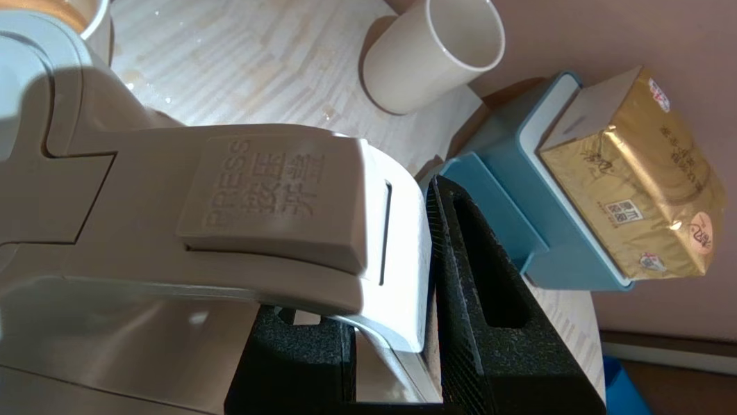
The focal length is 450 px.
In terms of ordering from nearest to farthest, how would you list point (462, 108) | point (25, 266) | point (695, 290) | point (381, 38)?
point (25, 266) → point (381, 38) → point (462, 108) → point (695, 290)

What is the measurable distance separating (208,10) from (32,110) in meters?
0.283

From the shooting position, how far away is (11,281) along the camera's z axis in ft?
0.208

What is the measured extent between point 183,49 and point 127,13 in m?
0.041

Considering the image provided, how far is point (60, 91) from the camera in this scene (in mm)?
84

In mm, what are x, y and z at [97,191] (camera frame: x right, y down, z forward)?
(-43, -3, 69)

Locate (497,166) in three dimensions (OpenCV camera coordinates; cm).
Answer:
(10.2, -3.3, 36.3)

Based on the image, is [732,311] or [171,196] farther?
[732,311]

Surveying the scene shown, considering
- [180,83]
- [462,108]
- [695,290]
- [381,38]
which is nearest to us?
[180,83]

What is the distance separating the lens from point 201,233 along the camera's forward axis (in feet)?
0.199

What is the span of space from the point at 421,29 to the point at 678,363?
68.1cm

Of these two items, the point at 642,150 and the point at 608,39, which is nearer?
the point at 642,150

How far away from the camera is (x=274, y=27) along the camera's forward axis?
35.5 centimetres

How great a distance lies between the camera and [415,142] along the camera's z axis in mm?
404

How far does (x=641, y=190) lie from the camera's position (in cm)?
31.6

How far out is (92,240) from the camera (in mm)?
64

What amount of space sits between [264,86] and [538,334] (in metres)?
0.306

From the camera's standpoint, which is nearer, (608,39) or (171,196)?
(171,196)

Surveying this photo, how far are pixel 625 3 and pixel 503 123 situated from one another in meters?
0.120

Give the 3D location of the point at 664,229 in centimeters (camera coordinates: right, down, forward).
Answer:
(20.9, 1.5, 32.3)

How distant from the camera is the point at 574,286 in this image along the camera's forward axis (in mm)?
411

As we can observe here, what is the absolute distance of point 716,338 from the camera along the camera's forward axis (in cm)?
63.7

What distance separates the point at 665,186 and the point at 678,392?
22.56 inches
